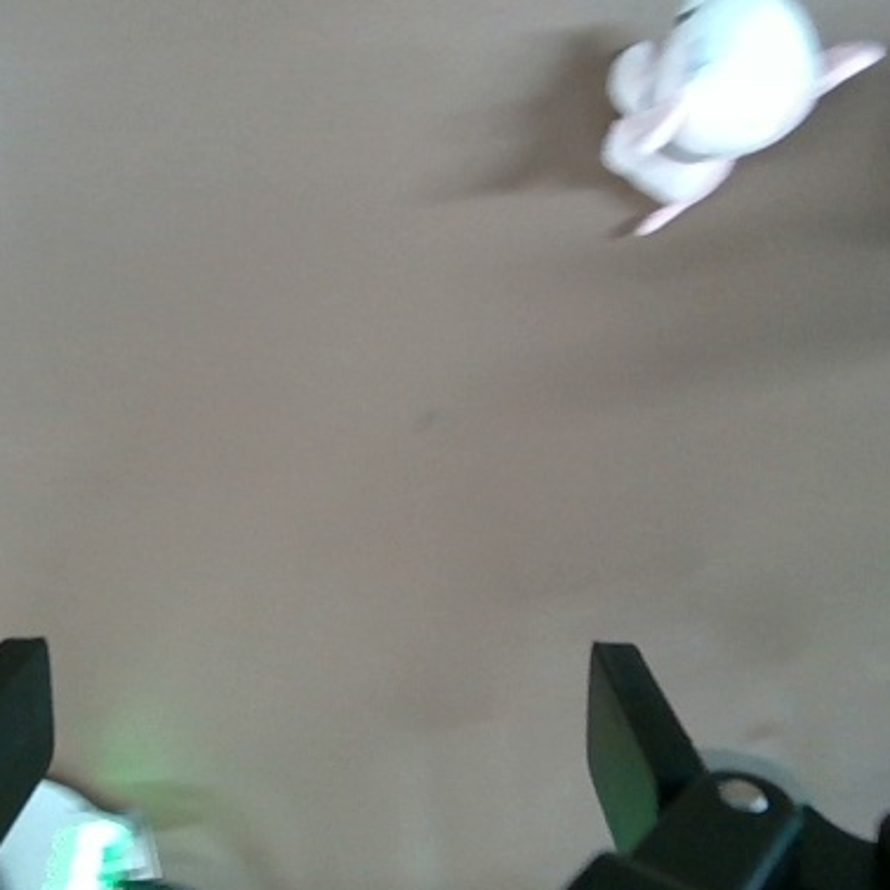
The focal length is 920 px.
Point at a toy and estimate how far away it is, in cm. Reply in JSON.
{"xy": [738, 71], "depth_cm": 54.1}
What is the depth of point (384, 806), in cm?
80.4
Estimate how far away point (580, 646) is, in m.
0.794
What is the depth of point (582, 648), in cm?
79.5
